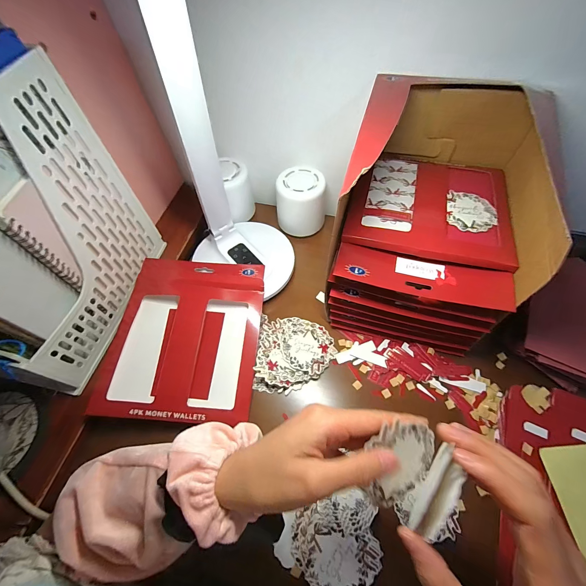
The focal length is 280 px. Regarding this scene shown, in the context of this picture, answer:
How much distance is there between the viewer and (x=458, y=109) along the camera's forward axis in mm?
358

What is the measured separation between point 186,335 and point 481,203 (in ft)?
1.366

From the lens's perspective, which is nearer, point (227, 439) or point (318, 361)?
point (227, 439)

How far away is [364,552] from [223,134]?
0.587m

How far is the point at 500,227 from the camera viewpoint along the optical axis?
1.079 feet

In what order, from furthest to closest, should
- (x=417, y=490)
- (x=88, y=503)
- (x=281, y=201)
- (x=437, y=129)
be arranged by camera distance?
1. (x=281, y=201)
2. (x=437, y=129)
3. (x=417, y=490)
4. (x=88, y=503)

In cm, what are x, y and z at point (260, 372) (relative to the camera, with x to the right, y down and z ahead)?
(-4.4, 10.8, 37.2)

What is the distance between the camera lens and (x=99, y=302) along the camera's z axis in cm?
37.5

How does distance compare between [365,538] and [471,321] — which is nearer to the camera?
[365,538]

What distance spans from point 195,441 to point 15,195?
27.4 centimetres

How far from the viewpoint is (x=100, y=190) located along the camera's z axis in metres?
0.351

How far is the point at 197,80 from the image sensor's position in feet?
0.918

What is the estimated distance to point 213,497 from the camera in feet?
0.597

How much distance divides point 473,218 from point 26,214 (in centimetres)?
47.1

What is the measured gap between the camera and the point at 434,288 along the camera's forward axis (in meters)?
0.314

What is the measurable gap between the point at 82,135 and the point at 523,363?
62.3 centimetres

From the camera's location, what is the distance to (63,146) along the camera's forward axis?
302mm

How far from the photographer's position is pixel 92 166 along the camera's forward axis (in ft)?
1.115

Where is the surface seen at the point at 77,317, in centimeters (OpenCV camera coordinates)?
(-26.1, 3.1, 34.3)

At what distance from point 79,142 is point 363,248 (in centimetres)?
33.9

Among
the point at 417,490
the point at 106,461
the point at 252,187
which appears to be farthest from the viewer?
the point at 252,187

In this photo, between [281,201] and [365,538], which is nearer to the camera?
[365,538]

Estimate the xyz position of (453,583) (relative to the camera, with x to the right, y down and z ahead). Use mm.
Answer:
(92, 166, 151)
